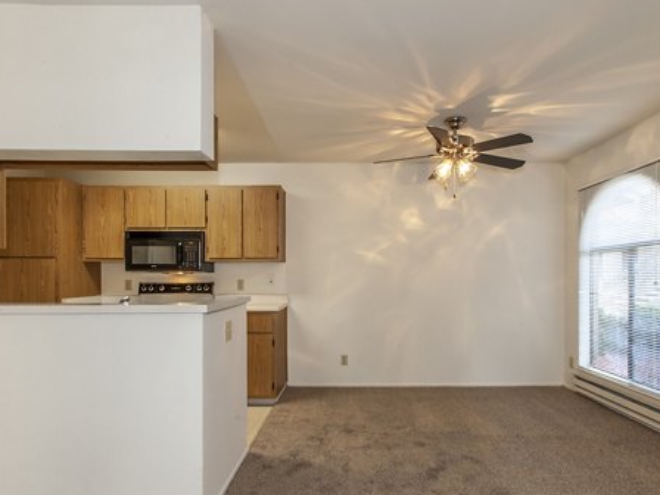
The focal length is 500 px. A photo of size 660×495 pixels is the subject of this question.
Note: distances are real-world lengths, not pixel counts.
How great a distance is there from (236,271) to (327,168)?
1.50 meters

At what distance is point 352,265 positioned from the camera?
546cm

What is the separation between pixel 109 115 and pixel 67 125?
21 cm

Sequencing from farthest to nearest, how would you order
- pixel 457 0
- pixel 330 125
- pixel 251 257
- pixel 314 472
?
pixel 251 257, pixel 330 125, pixel 314 472, pixel 457 0

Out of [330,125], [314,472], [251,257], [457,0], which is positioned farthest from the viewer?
[251,257]

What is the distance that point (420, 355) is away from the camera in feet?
17.7

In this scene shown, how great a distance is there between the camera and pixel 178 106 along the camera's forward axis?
2.44 meters

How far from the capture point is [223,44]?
280 centimetres

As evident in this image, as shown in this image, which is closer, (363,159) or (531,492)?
(531,492)

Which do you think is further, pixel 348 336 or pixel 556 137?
pixel 348 336

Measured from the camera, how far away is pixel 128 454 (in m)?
2.37

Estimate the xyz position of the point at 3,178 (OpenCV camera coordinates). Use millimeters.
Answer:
(-1774, -371, 2799)

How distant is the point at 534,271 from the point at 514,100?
8.14 feet

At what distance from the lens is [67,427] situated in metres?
2.37

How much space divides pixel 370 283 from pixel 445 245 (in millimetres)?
919

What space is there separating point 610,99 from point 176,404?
3.46 metres

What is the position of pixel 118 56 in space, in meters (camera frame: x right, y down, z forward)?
(-1.01, -0.91, 2.46)

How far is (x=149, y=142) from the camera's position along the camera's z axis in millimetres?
2441

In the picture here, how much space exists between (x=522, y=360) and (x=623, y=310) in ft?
4.46

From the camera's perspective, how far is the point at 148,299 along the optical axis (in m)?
4.64

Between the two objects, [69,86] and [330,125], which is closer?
[69,86]

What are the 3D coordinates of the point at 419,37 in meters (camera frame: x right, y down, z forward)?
(0.47, -1.10, 2.67)

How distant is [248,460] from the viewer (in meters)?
3.24
